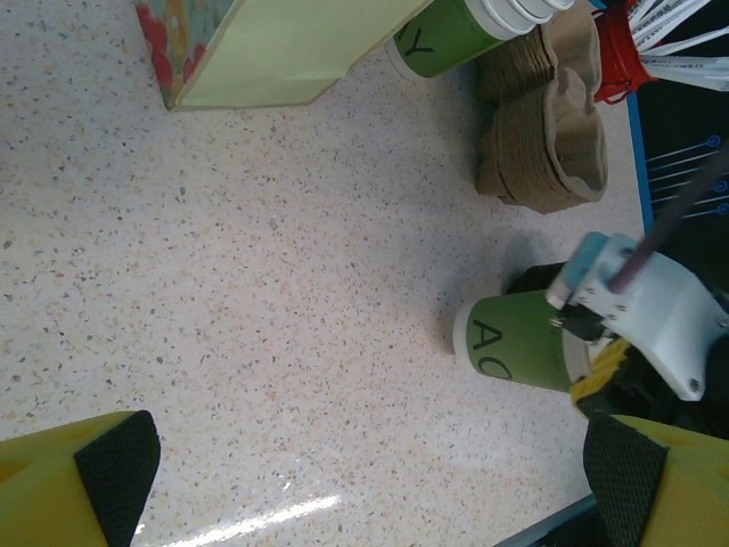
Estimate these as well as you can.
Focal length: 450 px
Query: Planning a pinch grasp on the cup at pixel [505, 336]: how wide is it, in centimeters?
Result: 6.5 centimeters
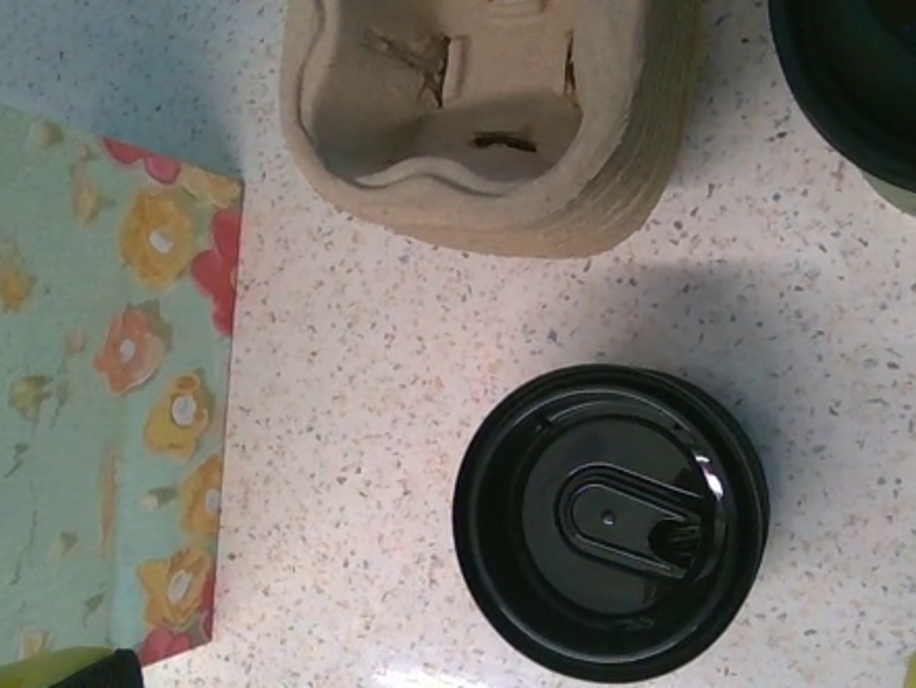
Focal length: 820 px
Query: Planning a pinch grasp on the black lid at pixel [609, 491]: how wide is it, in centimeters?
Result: 8.9 centimeters
